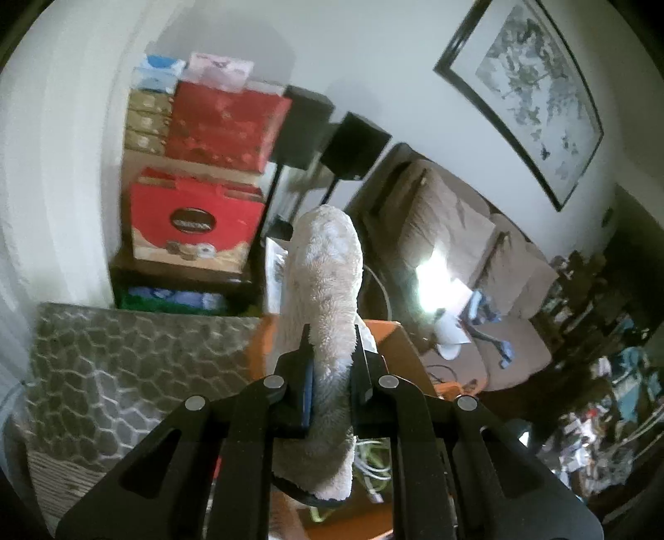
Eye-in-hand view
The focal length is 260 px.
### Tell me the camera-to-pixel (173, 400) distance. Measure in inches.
9.8 inches

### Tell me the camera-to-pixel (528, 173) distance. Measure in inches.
47.1 inches

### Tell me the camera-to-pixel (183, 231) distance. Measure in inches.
21.6 inches

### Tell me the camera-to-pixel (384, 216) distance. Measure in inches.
41.4 inches

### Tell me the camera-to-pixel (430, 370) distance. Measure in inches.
29.6 inches

